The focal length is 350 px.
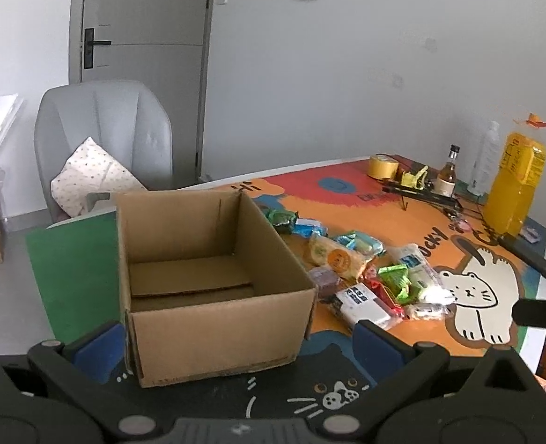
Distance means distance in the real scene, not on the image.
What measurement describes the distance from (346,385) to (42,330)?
1.277 meters

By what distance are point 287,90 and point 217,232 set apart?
136.5cm

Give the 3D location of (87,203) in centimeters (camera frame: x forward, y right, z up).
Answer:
(92.0, -54.1, 6.0)

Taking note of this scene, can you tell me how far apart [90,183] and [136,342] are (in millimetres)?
891

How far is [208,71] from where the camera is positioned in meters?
2.064

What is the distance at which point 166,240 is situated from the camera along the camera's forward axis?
0.422 meters

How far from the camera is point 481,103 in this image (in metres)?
0.973

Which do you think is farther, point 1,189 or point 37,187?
point 37,187

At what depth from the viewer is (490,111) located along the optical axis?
0.954 meters

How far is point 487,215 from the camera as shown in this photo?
2.475 feet

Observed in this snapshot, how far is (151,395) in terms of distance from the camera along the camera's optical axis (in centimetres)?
26.9

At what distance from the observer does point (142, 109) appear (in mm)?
1089

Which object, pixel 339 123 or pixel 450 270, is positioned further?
pixel 339 123

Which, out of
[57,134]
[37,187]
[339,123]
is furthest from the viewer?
[37,187]

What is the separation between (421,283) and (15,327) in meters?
1.416

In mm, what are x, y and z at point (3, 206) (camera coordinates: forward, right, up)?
(1522, -1493, 111)

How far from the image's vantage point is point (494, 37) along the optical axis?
2.816 feet

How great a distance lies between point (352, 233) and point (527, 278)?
0.393m

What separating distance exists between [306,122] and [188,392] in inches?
57.63

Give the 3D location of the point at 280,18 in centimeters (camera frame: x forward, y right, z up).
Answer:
(152.6, 5.8, 101.5)

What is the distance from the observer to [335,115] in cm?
145.3

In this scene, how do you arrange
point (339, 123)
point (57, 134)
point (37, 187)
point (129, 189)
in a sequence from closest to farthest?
point (57, 134), point (129, 189), point (339, 123), point (37, 187)

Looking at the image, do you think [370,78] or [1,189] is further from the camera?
[1,189]
